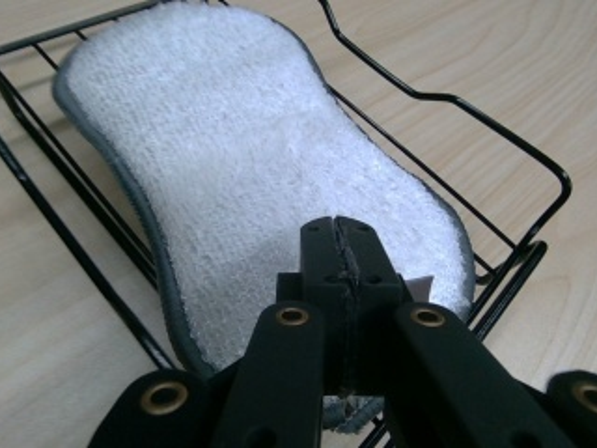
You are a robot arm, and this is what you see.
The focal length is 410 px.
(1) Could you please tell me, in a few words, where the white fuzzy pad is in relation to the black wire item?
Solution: Resting on top of it
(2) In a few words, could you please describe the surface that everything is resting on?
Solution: Light wood-grain surface
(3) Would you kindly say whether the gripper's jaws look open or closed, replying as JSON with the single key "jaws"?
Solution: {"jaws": "closed"}
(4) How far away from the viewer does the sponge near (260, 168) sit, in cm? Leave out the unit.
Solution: 12.8
